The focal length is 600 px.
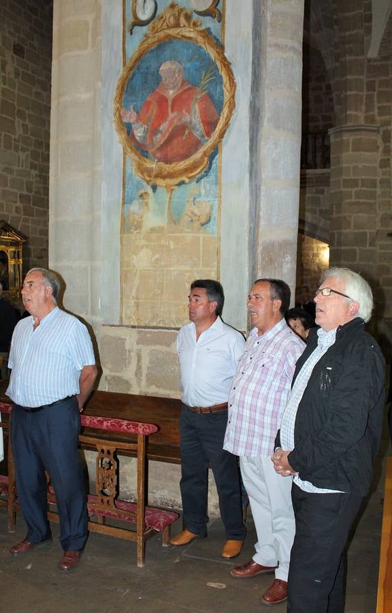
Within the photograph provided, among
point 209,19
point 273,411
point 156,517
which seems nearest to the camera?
point 273,411

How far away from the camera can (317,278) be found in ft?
56.5

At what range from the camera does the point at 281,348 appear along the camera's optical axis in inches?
125

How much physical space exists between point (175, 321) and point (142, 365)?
45 cm

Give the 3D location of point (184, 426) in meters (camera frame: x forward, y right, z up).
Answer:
(3.73, -0.07, -0.75)

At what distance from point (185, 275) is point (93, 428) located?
1.32m

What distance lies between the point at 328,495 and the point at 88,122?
143 inches

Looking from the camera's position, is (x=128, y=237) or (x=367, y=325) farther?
(x=367, y=325)

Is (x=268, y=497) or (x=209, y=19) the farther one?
(x=209, y=19)

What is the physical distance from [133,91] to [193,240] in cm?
125

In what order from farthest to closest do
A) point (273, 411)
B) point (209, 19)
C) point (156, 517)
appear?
point (209, 19) > point (156, 517) > point (273, 411)

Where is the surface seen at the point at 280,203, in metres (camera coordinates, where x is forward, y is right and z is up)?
(4.41, 0.62, 0.75)

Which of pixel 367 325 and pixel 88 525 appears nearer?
pixel 88 525

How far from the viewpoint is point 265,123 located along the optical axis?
4.37 metres

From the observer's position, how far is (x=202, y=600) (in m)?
3.12

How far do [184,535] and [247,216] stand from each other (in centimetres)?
217

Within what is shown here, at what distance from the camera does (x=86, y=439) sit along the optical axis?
3715 mm

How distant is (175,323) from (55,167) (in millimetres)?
1720

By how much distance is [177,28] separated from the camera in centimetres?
444

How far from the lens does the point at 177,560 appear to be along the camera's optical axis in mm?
3574

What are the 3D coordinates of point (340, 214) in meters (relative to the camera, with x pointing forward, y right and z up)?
(10.78, 2.60, 1.66)

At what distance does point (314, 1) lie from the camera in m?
11.6

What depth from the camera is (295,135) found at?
445cm
